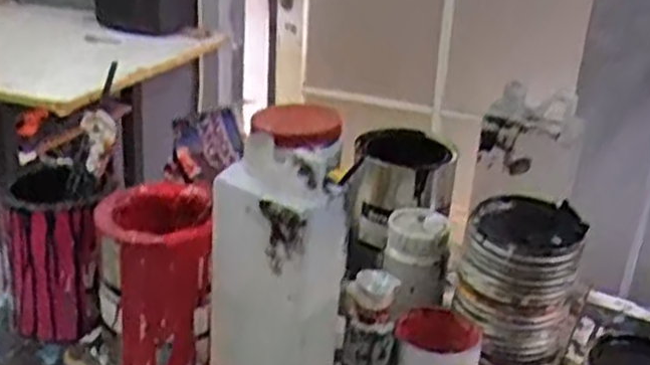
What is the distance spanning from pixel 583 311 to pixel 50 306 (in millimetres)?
545

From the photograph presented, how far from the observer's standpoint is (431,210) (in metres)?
0.82

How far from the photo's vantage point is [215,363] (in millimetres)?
710

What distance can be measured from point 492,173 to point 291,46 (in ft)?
5.53

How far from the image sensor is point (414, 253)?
2.560 feet

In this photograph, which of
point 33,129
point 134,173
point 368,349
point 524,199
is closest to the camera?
point 368,349

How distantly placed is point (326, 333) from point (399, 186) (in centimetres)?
20.4

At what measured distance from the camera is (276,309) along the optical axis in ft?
2.13

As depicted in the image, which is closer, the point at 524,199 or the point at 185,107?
the point at 524,199

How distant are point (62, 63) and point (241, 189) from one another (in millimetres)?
1632

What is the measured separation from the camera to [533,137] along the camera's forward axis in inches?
31.02

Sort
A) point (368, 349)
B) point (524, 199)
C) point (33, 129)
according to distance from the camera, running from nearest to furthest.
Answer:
point (368, 349) → point (524, 199) → point (33, 129)

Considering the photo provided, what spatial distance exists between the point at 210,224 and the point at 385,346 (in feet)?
0.58

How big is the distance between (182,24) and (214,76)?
19.2cm

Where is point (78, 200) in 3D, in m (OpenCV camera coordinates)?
(-0.228, 0.017, 0.752)

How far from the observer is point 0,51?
2.22 m

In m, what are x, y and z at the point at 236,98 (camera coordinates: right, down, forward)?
(-0.247, -0.236, 2.258)

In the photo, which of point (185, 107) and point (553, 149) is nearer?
point (553, 149)

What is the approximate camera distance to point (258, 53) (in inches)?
92.86

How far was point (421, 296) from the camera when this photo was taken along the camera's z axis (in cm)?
77.8

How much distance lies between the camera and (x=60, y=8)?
2.22 m

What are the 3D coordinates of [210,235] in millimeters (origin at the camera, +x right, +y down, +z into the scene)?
(-94, 44, 662)
